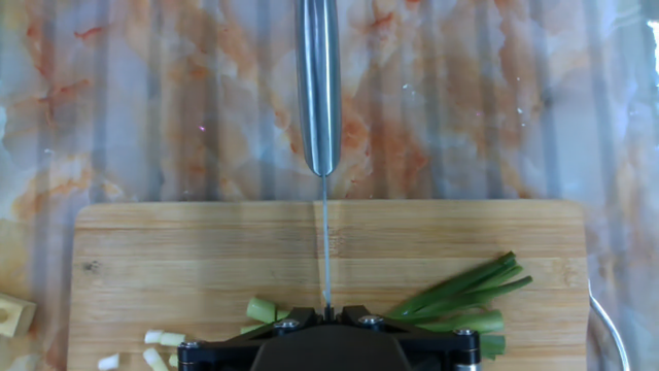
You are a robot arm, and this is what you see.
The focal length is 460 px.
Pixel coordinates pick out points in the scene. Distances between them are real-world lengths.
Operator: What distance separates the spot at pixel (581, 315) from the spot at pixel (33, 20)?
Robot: About 44.4 cm
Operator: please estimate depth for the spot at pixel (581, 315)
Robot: About 30.3 cm
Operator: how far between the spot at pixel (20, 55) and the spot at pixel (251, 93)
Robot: About 17.8 cm
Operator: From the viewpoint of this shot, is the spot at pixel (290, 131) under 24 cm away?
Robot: No
